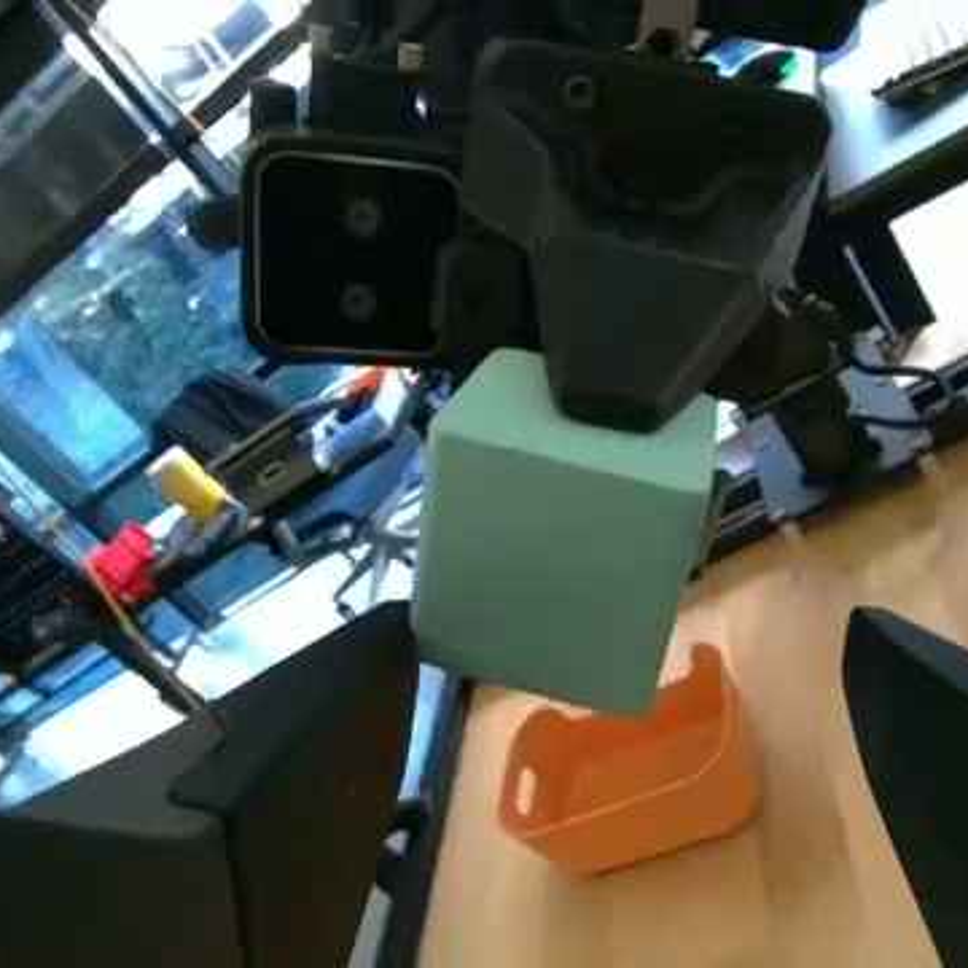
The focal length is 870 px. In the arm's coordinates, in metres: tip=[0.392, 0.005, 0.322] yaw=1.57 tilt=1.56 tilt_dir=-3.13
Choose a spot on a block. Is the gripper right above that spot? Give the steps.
Block: at (566, 539)
Going straight down, the gripper lands at: (637, 644)
Offset right in the picture ≈ 0.003 m
Offset up in the picture ≈ -0.009 m (measured parallel to the ground, though from here the point appears above the landing spot)
Picture right, in the arm's axes = (cos(yaw), sin(yaw)) = (cos(1.57), sin(1.57)) = (0.001, 1.000)
Picture up, in the arm's axes = (-sin(yaw), cos(yaw)) = (-1.000, 0.001)
Move = offset right × picture right + offset up × picture up = 0.003 × (0.001, 1.000) + (-0.009) × (-1.000, 0.001) = (0.009, 0.003) m
Goal = tip + move = (0.392, 0.005) + (0.009, 0.003) = (0.401, 0.008) m
Length of the move = √(0.009² + 0.003²) = 0.009 m
Lined up (within 0.02 m)? 0.009 < 0.02, so yes
